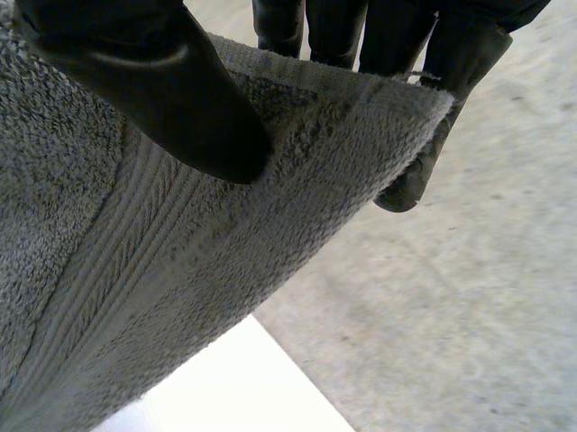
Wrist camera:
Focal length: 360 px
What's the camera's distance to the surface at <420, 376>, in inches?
23.1 in

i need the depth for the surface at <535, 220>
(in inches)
20.4 in

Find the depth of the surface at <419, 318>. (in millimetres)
580 mm

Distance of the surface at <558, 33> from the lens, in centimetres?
49.1 cm

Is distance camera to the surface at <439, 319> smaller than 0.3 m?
no

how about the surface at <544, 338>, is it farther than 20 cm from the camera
yes

